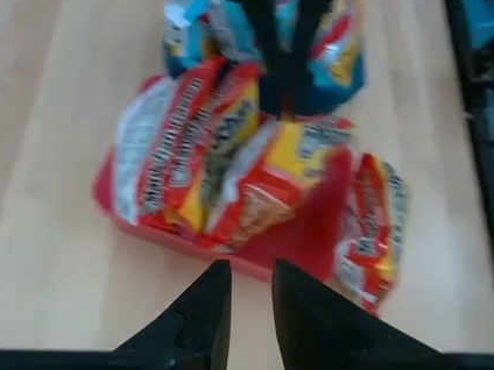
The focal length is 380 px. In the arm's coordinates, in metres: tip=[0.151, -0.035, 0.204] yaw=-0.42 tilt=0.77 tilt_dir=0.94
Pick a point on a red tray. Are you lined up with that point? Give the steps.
Red tray: pixel (304, 232)
Where the gripper would land if it went straight down: (175, 332)
Error right in the picture ≈ 0.107 m
Error up in the picture ≈ 0.084 m
Picture right, in the arm's axes = (cos(yaw), sin(yaw)) = (cos(-0.42), sin(-0.42)) = (0.913, -0.408)
Picture up, in the arm's axes = (-sin(yaw), cos(yaw)) = (0.408, 0.913)
Move = error right × picture right + error up × picture up = 0.107 × (0.913, -0.408) + 0.084 × (0.408, 0.913) = (0.132, 0.033) m
Target = tip + move = (0.151, -0.035) + (0.132, 0.033) = (0.283, -0.002) m
Distance to move = √(0.132² + 0.033²) = 0.136 m
Lined up (within 0.02 m)? 0.136 ≥ 0.02, so no
